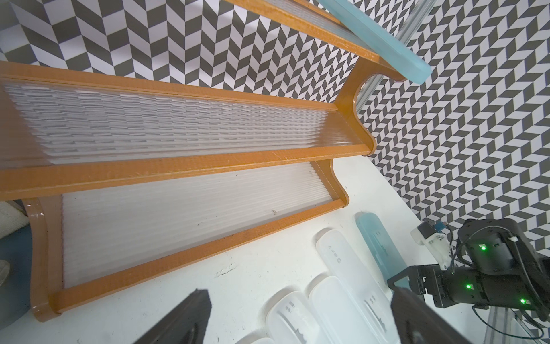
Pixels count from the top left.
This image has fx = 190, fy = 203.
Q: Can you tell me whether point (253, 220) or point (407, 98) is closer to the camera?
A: point (253, 220)
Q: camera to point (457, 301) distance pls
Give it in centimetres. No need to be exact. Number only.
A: 33
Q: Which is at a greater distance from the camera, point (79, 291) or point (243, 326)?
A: point (243, 326)
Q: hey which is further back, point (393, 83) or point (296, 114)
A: point (393, 83)
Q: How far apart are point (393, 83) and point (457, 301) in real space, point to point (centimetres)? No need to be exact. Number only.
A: 62
